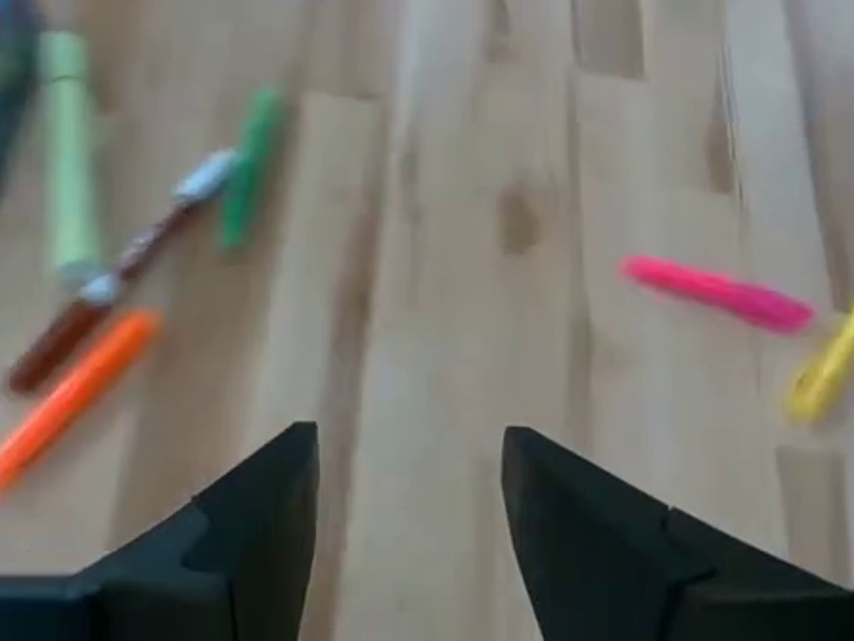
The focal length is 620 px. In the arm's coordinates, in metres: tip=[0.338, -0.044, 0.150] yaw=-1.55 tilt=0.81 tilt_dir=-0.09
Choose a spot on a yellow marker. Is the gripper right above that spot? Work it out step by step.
Yellow marker: pixel (824, 374)
Going straight down, the gripper lands at: (353, 564)
Offset right in the picture ≈ 0.208 m
Offset up in the picture ≈ 0.080 m
Picture right, in the arm's axes = (cos(yaw), sin(yaw)) = (cos(-1.55), sin(-1.55)) = (0.021, -1.000)
Picture up, in the arm's axes = (-sin(yaw), cos(yaw)) = (1.000, 0.021)
Move = offset right × picture right + offset up × picture up = 0.208 × (0.021, -1.000) + 0.080 × (1.000, 0.021) = (0.084, -0.206) m
New position = tip + move = (0.338, -0.044) + (0.084, -0.206) = (0.422, -0.250) m
Distance to move = √(0.084² + (-0.206)²) = 0.222 m
Lined up (within 0.02 m)? 0.222 ≥ 0.02, so no
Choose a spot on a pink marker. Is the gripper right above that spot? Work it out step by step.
Pink marker: pixel (776, 312)
Going straight down, the gripper lands at: (353, 564)
Offset right in the picture ≈ 0.194 m
Offset up in the picture ≈ 0.110 m
Picture right, in the arm's axes = (cos(yaw), sin(yaw)) = (cos(-1.55), sin(-1.55)) = (0.021, -1.000)
Picture up, in the arm's axes = (-sin(yaw), cos(yaw)) = (1.000, 0.021)
Move = offset right × picture right + offset up × picture up = 0.194 × (0.021, -1.000) + 0.110 × (1.000, 0.021) = (0.114, -0.192) m
New position = tip + move = (0.338, -0.044) + (0.114, -0.192) = (0.452, -0.236) m
Distance to move = √(0.114² + (-0.192)²) = 0.223 m
Lined up (within 0.02 m)? 0.223 ≥ 0.02, so no
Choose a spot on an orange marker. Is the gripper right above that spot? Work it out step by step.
Orange marker: pixel (96, 372)
Going straight down, the gripper lands at: (353, 564)
Offset right in the picture ≈ -0.103 m
Offset up in the picture ≈ 0.068 m
Picture right, in the arm's axes = (cos(yaw), sin(yaw)) = (cos(-1.55), sin(-1.55)) = (0.021, -1.000)
Picture up, in the arm's axes = (-sin(yaw), cos(yaw)) = (1.000, 0.021)
Move = offset right × picture right + offset up × picture up = -0.103 × (0.021, -1.000) + 0.068 × (1.000, 0.021) = (0.066, 0.104) m
New position = tip + move = (0.338, -0.044) + (0.066, 0.104) = (0.404, 0.060) m
Distance to move = √(0.066² + 0.104²) = 0.123 m
Lined up (within 0.02 m)? 0.123 ≥ 0.02, so no
